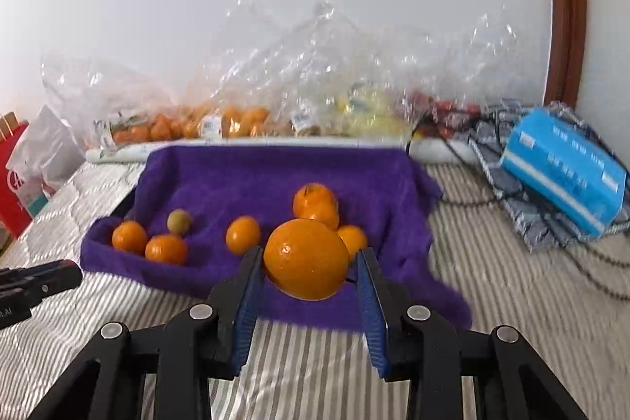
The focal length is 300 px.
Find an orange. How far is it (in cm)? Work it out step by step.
Position in the image: (305, 257)
Edges: (265, 249), (347, 269)
Size in pixels = √((347 - 265)² + (269 - 249)²) = 84 px
True size ≈ 3.2 cm
Distance = focal length × true size / size in pixels = 300 × 3.2 / 84 = 11.4 cm
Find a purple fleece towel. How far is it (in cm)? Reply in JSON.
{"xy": [384, 192], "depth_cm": 32.7}
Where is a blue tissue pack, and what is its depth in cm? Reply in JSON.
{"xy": [545, 153], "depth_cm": 24.4}
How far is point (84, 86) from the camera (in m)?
0.358
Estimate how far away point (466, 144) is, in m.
0.355
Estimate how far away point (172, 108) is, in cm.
54.3
